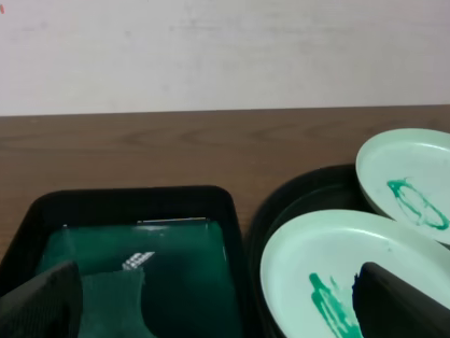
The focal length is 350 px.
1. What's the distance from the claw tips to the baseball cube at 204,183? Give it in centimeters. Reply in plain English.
No baseball cube in view, so I can't say.
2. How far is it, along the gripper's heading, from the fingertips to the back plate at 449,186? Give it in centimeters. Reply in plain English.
Estimated 27.7 centimetres.
